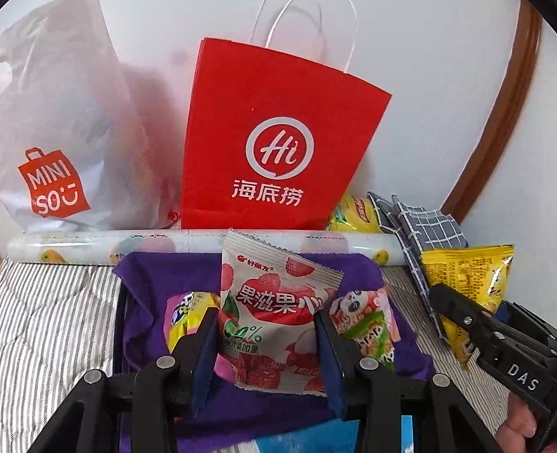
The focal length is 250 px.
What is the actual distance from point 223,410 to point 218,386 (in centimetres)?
2.4

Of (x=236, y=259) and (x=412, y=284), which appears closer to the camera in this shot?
(x=236, y=259)

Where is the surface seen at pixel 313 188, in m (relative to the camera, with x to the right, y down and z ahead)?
(0.048, -0.053, 0.345)

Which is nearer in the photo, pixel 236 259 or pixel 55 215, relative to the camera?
pixel 236 259

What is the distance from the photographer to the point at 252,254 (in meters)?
0.111

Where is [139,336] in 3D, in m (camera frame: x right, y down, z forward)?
(-0.134, 0.104, 0.199)

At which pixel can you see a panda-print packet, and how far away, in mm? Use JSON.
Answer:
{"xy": [365, 320], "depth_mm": 262}

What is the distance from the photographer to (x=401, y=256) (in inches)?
16.67

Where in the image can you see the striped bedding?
(38, 341)

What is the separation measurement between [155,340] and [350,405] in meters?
0.220

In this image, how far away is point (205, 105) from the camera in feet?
0.795

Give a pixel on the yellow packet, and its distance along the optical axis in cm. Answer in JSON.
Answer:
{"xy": [467, 280], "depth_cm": 13.4}

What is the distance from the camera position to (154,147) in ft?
1.039

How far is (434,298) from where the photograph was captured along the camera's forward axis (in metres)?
0.143

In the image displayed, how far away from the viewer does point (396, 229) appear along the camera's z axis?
1.476ft

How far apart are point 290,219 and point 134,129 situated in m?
0.248

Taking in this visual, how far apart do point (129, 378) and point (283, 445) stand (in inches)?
5.21

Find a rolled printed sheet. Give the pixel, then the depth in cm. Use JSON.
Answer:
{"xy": [197, 243], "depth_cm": 28.8}

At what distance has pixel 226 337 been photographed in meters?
0.102

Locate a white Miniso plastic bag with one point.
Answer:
[55, 137]

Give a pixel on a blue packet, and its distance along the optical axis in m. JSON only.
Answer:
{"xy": [303, 451], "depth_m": 0.123}

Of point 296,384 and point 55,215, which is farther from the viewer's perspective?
point 55,215

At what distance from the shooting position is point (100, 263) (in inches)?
9.88
